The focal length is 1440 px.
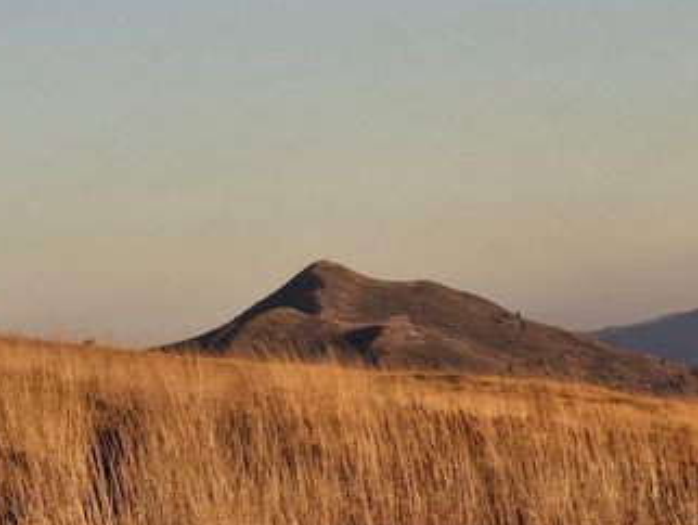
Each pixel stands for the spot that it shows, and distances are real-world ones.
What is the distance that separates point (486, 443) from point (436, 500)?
2758 mm

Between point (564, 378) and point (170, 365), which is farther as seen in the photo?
point (564, 378)

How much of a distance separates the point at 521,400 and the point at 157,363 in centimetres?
471

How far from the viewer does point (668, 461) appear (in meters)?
12.6

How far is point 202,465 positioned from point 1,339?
41.0 feet

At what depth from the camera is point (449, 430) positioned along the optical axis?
13419mm

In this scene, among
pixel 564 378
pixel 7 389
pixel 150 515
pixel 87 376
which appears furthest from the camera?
pixel 564 378

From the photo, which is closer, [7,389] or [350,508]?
[350,508]

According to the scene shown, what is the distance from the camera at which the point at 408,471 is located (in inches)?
422

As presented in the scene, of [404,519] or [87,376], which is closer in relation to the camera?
[404,519]

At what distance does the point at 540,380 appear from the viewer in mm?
25688

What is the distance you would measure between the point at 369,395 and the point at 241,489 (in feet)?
19.3

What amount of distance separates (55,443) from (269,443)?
239 cm

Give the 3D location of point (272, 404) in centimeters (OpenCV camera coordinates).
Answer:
(-76, 142, 1442)

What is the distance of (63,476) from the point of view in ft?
33.0

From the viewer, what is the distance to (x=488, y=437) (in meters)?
12.8

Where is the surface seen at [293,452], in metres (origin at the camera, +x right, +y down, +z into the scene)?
(-0.46, 1.61, 12.25)

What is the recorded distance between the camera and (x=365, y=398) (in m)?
14.3

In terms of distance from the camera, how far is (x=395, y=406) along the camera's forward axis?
14877 mm

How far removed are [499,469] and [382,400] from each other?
13.4ft

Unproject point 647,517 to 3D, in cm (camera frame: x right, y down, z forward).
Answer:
(195, 167, 925)

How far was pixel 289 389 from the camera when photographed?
1498cm

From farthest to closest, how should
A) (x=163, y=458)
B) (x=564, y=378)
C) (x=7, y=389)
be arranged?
(x=564, y=378), (x=7, y=389), (x=163, y=458)
